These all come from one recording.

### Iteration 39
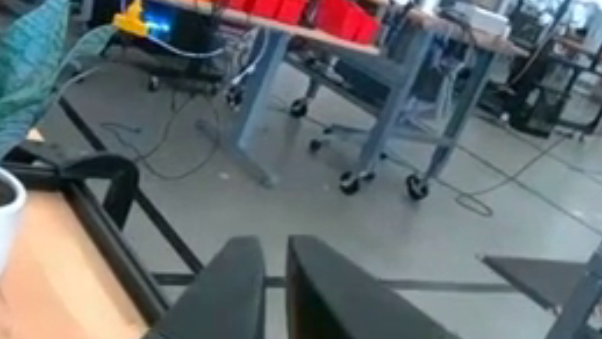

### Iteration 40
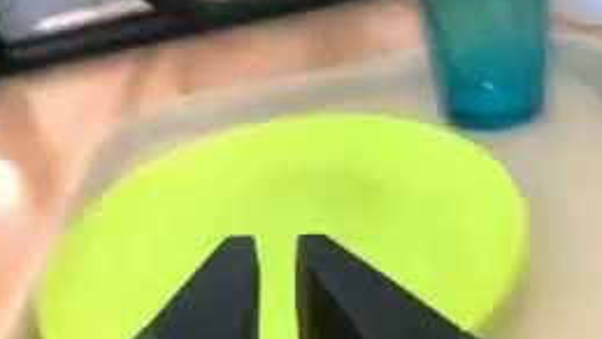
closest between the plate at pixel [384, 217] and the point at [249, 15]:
plate at pixel [384, 217]
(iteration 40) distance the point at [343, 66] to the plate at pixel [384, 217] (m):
0.2
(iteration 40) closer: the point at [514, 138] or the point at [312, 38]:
point at [514, 138]
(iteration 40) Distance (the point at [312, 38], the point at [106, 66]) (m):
0.2
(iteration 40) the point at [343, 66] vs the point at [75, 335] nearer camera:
point at [75, 335]
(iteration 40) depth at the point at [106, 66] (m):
0.7
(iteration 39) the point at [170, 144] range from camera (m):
3.4
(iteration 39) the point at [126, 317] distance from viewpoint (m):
0.6
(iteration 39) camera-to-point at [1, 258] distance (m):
0.6
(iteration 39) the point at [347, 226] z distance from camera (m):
3.3
